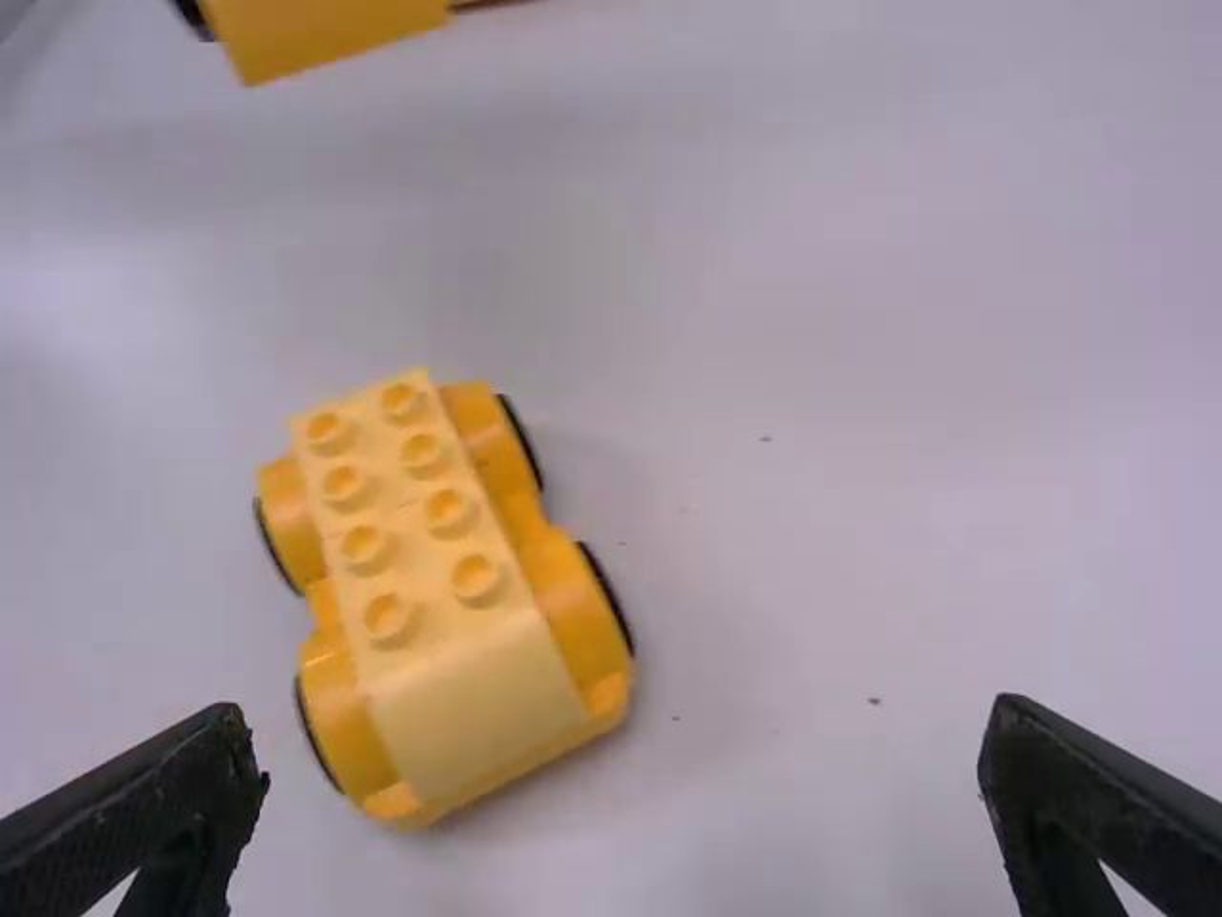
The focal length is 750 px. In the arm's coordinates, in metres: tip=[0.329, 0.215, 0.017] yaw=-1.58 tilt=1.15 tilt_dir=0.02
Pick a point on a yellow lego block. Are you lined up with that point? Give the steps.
Yellow lego block: pixel (468, 654)
Spot straight below the gripper: (644, 852)
Error right in the image ~ -0.027 m
Error up in the image ~ 0.024 m
Image right, in the arm's axes = (cos(yaw), sin(yaw)) = (cos(-1.58), sin(-1.58)) = (-0.009, -1.000)
Image up, in the arm's axes = (-sin(yaw), cos(yaw)) = (1.000, -0.009)
Move = error right * image right + error up * image up = -0.027 * (-0.009, -1.000) + 0.024 * (1.000, -0.009) = (0.024, 0.027) m
Goal = tip + move = (0.329, 0.215) + (0.024, 0.027) = (0.353, 0.242) m
Length of the move = sqrt(0.024**2 + 0.027**2) = 0.036 m
Lined up (within 0.02 m)? 0.036 >= 0.02, so no
